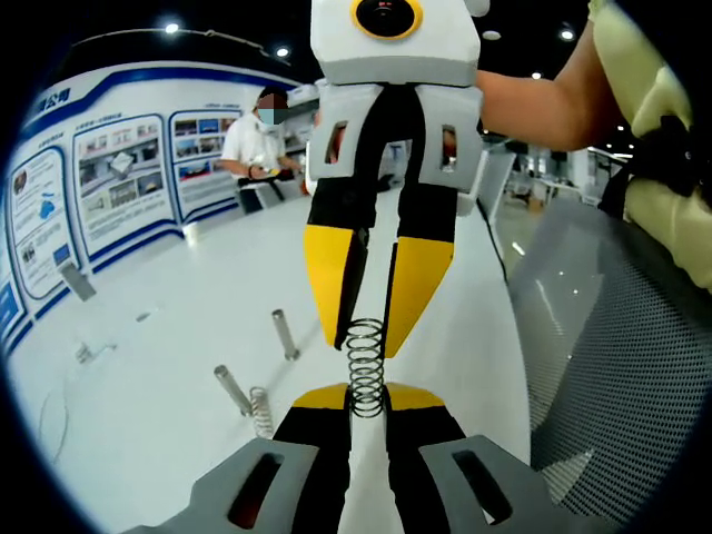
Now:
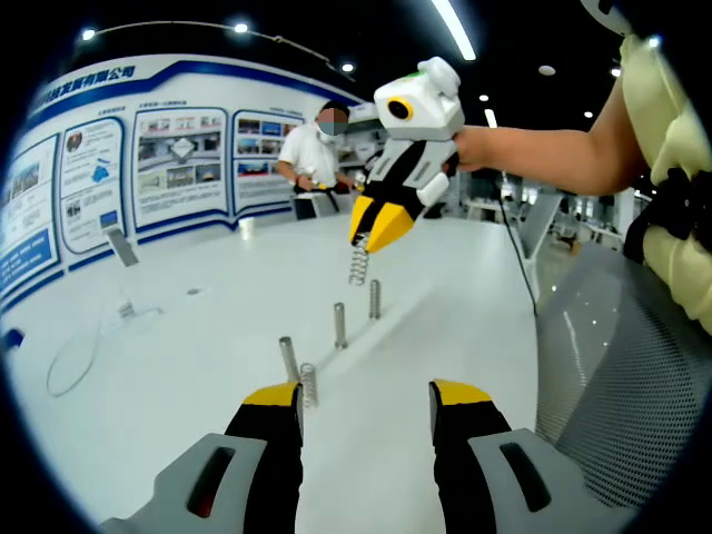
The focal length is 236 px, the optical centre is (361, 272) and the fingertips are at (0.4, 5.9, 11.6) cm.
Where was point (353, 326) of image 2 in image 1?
[303, 329]
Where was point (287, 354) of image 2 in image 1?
[228, 384]
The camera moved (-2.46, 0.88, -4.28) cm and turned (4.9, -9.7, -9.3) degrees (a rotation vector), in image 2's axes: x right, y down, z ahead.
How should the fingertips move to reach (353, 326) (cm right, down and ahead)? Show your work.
Same point in image 1: (303, 329)
Lens distortion: too large to triangulate
Estimated depth: about 32.3 cm
Right of the camera: about -1.2 cm
Down from the camera: about 7.5 cm
From the fingertips = (right, down, depth) - fingertips = (-1.2, 7.5, 32.3) - (0.4, 5.9, 11.6) = (-1.6, 1.6, 20.7) cm
Between the fingers? no
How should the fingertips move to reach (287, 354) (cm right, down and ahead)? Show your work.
Same point in image 1: (228, 384)
Lens distortion: too large to triangulate
Estimated depth: about 19.7 cm
Right of the camera: about -6.7 cm
Down from the camera: about 7.4 cm
From the fingertips = (right, down, depth) - fingertips = (-6.7, 7.4, 19.7) - (0.4, 5.9, 11.6) = (-7.1, 1.5, 8.1) cm
Between the fingers? no
